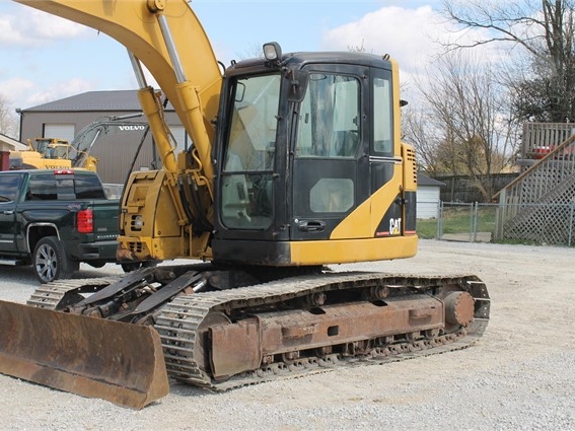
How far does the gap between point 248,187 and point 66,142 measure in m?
25.2

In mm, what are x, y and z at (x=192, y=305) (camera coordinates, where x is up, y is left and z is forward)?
(-720, 761, 6007)

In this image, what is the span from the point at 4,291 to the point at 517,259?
11306mm

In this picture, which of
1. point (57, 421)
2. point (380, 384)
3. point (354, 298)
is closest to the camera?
point (57, 421)

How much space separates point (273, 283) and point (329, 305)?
73 cm

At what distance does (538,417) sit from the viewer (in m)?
5.46

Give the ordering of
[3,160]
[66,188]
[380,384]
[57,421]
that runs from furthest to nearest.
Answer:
[3,160] → [66,188] → [380,384] → [57,421]

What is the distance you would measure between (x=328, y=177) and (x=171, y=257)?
5.63 feet

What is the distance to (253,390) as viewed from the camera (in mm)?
6027

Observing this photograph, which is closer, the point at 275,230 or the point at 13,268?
the point at 275,230

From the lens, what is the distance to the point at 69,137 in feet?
166

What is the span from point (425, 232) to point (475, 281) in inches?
682

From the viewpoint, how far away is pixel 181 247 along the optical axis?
7323mm

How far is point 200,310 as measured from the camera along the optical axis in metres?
5.89

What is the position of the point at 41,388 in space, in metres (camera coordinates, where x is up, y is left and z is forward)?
(-1.39, 1.97, 6.00)

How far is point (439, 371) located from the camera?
6.90 meters

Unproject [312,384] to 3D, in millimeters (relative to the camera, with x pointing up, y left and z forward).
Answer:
(-1412, -211, 6294)

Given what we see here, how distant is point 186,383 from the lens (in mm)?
6174

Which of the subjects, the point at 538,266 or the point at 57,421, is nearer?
the point at 57,421

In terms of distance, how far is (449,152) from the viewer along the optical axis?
135ft

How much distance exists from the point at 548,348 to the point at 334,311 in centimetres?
261

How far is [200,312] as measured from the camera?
5.85 meters
